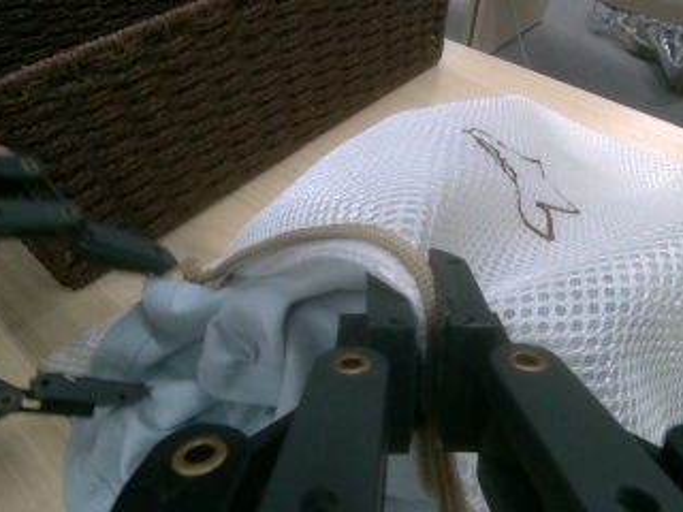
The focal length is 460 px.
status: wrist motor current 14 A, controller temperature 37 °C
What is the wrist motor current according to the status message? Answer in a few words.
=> 14 A
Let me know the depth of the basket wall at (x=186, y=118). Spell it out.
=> Eleven inches
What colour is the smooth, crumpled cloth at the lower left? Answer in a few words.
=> Light greyish blue
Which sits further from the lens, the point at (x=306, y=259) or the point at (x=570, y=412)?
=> The point at (x=306, y=259)
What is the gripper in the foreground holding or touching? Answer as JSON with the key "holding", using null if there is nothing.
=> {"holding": "corded edge of the white mesh bag"}
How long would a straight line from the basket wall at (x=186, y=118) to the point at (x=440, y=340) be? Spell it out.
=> Nine inches
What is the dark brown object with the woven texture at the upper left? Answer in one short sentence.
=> It is a woven basket.
